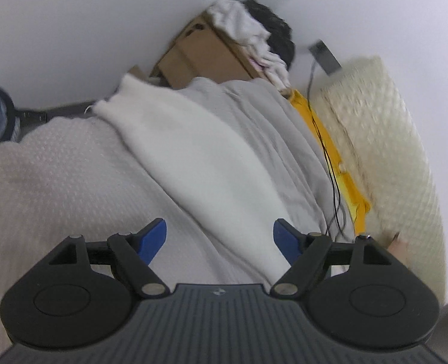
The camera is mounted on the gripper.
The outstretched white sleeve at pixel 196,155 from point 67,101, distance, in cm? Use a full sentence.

The actual distance between the outstretched white sleeve at pixel 196,155 and point 67,101 is close to 74.0 cm.

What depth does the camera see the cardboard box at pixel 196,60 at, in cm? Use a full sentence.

Seen from the camera, the cardboard box at pixel 196,60 lies at a depth of 72.5 cm.

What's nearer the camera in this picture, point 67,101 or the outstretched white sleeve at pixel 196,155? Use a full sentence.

Of point 67,101 and the outstretched white sleeve at pixel 196,155, the one in front from the camera's view is the outstretched white sleeve at pixel 196,155.

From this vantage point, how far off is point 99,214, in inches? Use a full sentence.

Point 99,214 appears at a camera distance of 6.0 in.

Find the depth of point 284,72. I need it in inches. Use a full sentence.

Along the camera's viewing axis, point 284,72 is 28.8 in out.

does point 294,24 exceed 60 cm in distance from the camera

Yes

